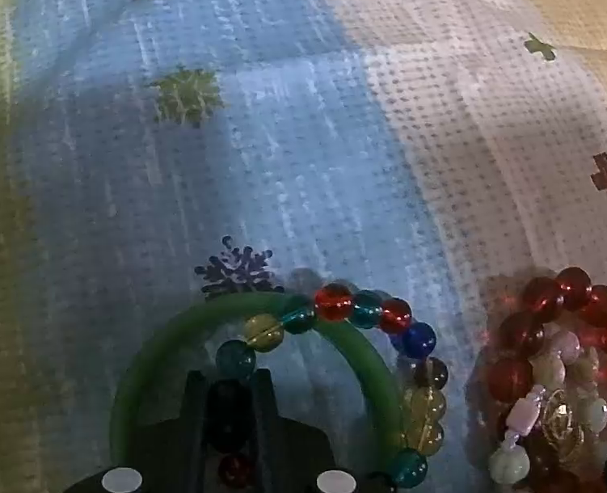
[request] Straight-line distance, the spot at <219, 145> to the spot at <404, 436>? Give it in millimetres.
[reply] 95mm
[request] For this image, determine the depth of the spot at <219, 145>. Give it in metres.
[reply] 0.142m
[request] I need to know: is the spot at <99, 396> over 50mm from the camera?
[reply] yes
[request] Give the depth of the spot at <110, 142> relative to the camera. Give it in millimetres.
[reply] 136mm
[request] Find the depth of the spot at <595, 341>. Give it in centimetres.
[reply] 13.9cm
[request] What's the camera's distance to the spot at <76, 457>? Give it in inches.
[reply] 4.1in
